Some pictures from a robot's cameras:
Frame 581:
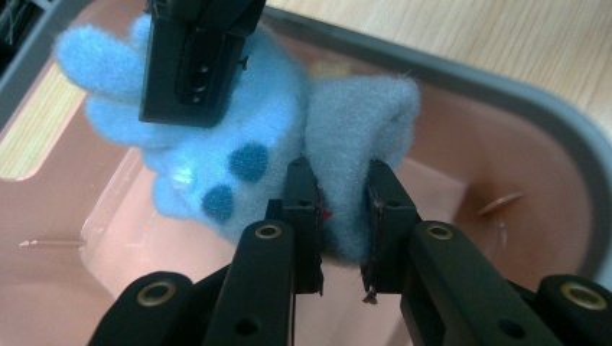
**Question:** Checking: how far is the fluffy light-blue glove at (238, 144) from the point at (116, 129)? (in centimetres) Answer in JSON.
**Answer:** {"answer_cm": 3.7}

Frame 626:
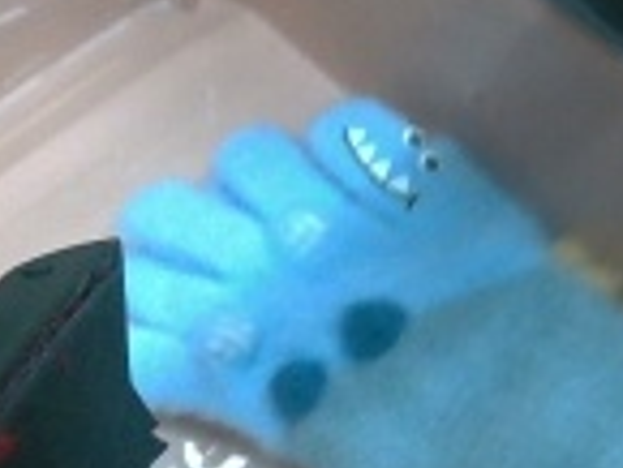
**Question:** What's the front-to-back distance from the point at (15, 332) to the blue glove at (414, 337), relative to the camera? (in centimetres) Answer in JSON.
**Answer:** {"answer_cm": 10.4}

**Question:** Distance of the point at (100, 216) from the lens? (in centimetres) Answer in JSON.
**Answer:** {"answer_cm": 24.5}

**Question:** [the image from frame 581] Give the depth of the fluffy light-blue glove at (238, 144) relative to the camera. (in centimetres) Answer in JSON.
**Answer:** {"answer_cm": 9.2}

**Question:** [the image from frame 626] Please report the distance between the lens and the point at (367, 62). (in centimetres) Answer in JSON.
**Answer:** {"answer_cm": 23.1}

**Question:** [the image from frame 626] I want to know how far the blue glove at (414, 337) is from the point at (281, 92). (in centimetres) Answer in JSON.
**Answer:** {"answer_cm": 9.7}

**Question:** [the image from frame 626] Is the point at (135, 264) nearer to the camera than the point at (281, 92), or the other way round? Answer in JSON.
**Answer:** {"answer": "point at (135, 264)"}

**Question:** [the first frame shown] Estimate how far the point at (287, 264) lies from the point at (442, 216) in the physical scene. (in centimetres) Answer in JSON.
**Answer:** {"answer_cm": 12.8}

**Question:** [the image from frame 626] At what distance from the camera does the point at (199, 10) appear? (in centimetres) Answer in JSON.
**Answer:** {"answer_cm": 27.2}

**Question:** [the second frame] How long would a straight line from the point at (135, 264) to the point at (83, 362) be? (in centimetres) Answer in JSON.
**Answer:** {"answer_cm": 13.0}

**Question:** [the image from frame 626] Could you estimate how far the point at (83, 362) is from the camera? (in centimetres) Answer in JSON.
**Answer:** {"answer_cm": 8.6}

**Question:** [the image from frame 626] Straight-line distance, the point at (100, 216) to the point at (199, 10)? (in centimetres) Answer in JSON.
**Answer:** {"answer_cm": 6.9}

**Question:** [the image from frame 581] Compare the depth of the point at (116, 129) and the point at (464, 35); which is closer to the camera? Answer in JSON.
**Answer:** {"answer": "point at (116, 129)"}

